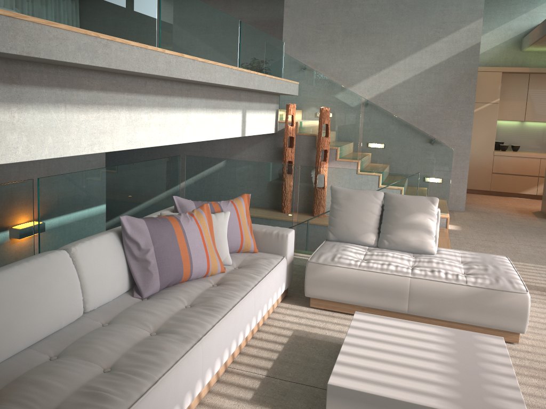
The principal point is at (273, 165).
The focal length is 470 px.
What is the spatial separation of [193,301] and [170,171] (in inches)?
103

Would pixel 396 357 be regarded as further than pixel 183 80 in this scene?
No

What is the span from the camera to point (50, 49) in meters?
2.47

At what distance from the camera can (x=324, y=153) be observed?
7.00 m

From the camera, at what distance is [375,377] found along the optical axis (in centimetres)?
237

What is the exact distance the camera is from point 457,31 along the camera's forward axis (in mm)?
7592

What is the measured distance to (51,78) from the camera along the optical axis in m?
2.87

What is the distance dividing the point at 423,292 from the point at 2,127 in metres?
2.93

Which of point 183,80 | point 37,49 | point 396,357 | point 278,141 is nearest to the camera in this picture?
point 37,49

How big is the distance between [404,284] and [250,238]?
1.22 metres

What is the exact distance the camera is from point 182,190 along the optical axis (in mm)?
7868

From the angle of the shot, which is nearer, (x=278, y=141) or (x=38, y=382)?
(x=38, y=382)

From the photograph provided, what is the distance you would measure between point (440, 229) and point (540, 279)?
1921mm

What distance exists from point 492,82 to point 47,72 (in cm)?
874

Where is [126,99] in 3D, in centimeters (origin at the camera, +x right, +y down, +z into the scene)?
(-112, -50, 359)

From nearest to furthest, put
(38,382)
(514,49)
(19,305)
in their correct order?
(38,382) → (19,305) → (514,49)

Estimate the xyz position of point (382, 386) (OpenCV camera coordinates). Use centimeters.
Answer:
(53, 108, 230)

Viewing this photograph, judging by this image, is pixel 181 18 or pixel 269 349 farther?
pixel 181 18

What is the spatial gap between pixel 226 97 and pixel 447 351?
3573 mm

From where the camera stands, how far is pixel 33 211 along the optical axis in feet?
11.4

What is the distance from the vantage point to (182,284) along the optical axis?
3066 millimetres

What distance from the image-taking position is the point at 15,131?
8.71 ft

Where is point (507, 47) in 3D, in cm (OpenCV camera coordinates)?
(486, -243, 975)
